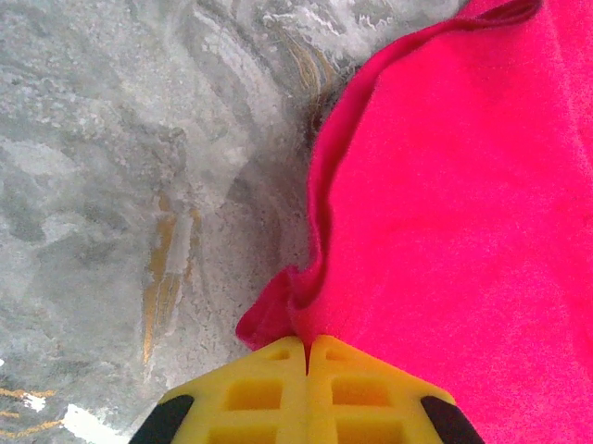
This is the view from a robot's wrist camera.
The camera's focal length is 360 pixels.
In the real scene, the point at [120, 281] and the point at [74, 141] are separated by 0.043 m, point to point.
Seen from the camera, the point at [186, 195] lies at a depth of 0.116 m.
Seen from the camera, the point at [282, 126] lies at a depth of 0.125 m.
